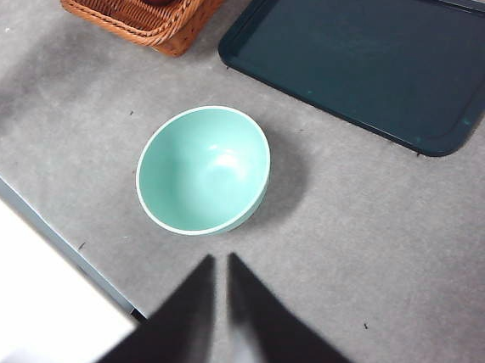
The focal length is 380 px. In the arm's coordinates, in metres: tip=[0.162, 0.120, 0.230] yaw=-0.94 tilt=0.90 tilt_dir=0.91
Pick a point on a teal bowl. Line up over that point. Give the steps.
Teal bowl: pixel (203, 169)
Spot straight below the gripper: (306, 332)
Gap right in the picture ≈ -0.086 m
Gap up in the picture ≈ 0.153 m
Picture right, in the arm's axes = (cos(yaw), sin(yaw)) = (cos(-0.94), sin(-0.94)) = (0.590, -0.808)
Picture up, in the arm's axes = (-sin(yaw), cos(yaw)) = (0.808, 0.590)
Move = gap right * picture right + gap up * picture up = -0.086 * (0.590, -0.808) + 0.153 * (0.808, 0.590) = (0.073, 0.160) m
Target = tip + move = (0.162, 0.120) + (0.073, 0.160) = (0.235, 0.280) m
Length of the move = sqrt(0.073^2 + 0.160^2) = 0.176 m
Lined up before the move (within 0.02 m)? 0.176 >= 0.02, so no
